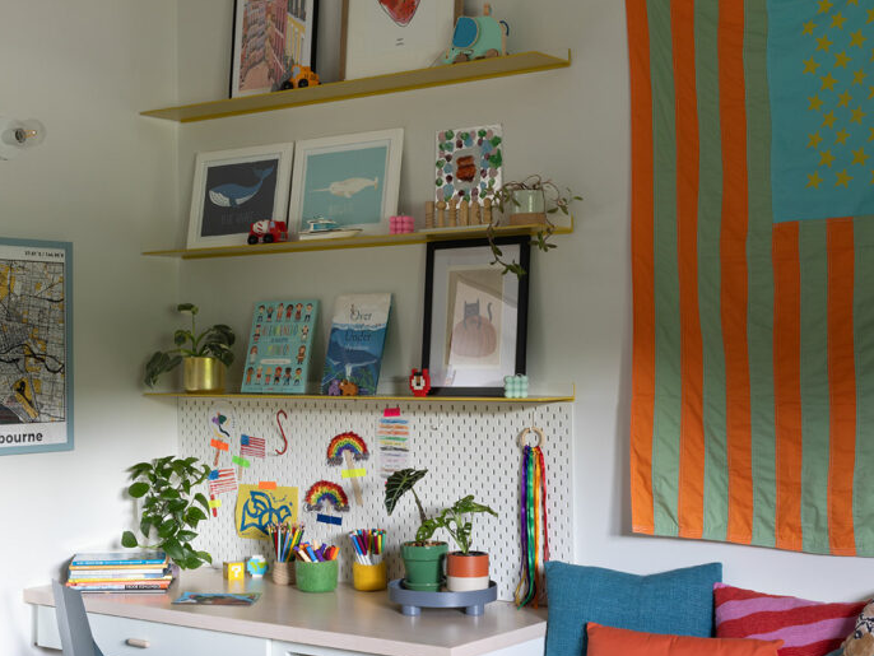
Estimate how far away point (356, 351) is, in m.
3.848
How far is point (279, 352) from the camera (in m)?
4.023
